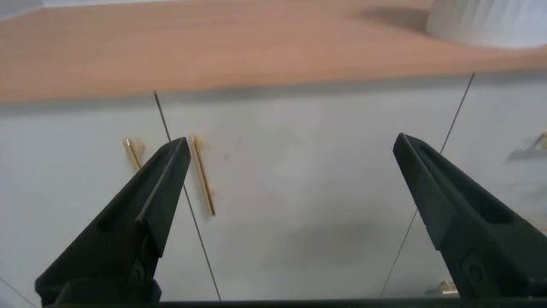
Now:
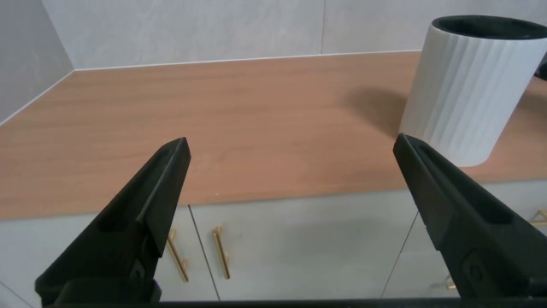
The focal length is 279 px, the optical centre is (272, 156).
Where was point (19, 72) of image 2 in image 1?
out of view
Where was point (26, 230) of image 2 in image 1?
out of view
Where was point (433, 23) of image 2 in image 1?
out of view
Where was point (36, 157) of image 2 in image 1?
out of view
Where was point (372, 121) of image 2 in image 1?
[390, 20]
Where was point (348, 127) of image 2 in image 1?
[362, 23]
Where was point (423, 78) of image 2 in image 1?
out of view
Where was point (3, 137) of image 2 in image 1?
out of view
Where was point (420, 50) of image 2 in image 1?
out of view
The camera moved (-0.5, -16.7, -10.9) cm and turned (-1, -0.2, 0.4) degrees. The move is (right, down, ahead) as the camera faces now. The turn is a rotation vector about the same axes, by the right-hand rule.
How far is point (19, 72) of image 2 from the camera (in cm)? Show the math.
Same point in image 1: out of view, so can't triangulate
Depth ≈ 66.7 cm
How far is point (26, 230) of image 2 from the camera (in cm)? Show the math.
Same point in image 1: out of view, so can't triangulate
Depth ≈ 41.9 cm
